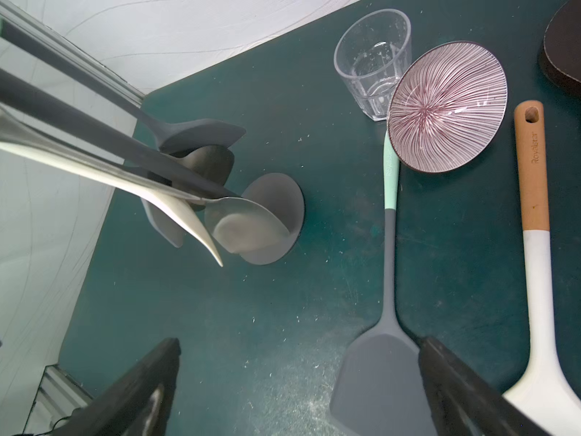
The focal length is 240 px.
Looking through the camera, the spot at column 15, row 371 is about 0.578m away.
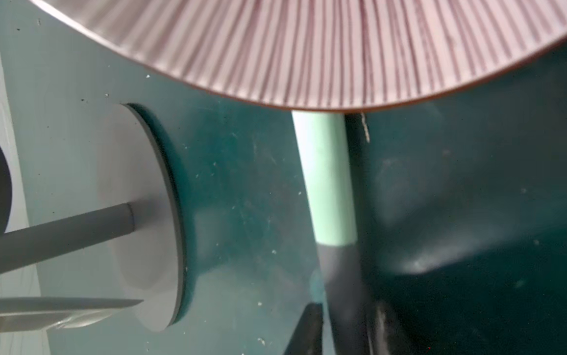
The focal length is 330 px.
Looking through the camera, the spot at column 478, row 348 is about 0.076m away.
